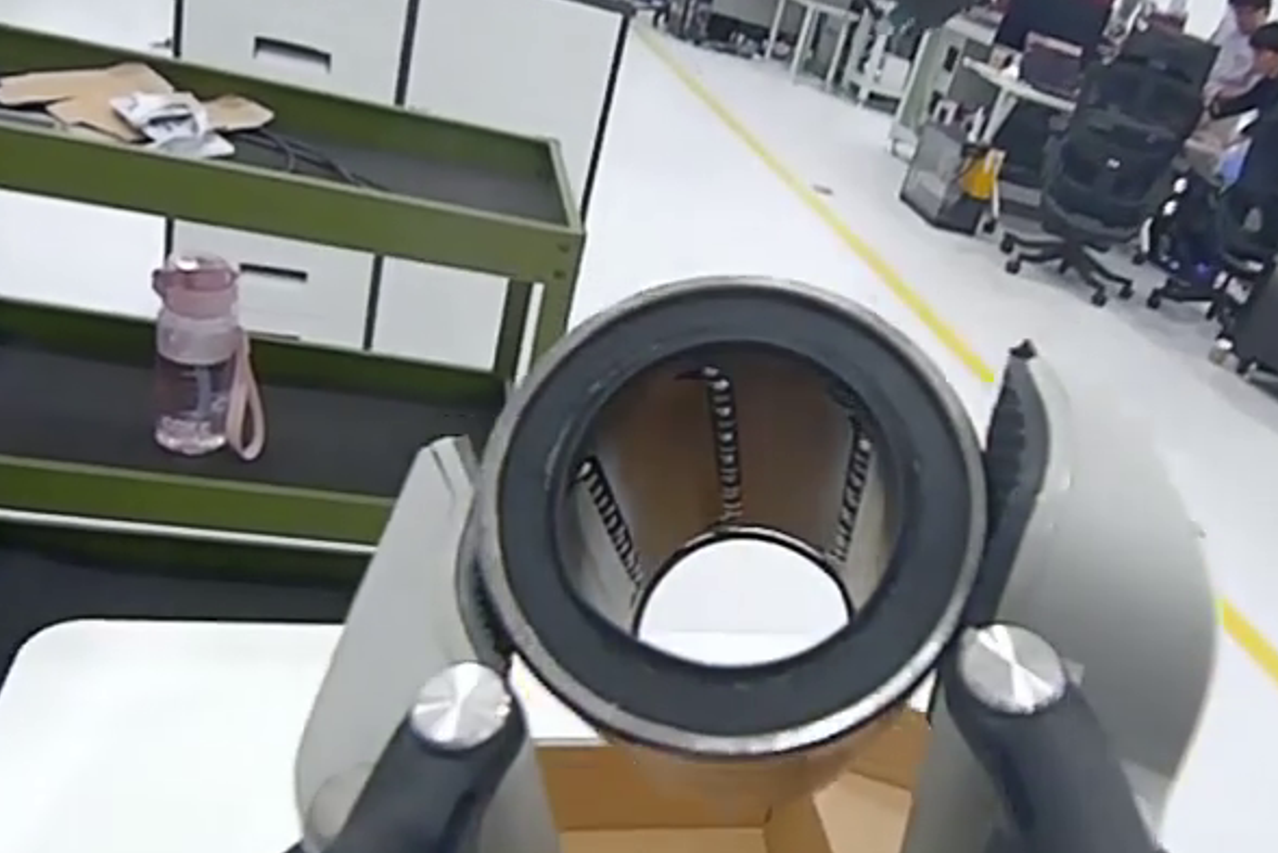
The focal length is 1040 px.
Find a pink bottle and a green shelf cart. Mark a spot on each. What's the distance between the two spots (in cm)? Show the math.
Pink bottle: pixel (205, 387), depth ≈ 108.5 cm
Green shelf cart: pixel (11, 411), depth ≈ 106.8 cm
Gap across the image ≈ 19.9 cm
Depth gap = 108.5 − 106.8 = 1.7 cm
Distance = √(gap across the image² + depth gap²) = √(19.9² + 1.7²) = 20.0 cm
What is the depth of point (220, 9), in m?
1.72
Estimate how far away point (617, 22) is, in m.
1.86
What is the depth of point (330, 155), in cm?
111.3
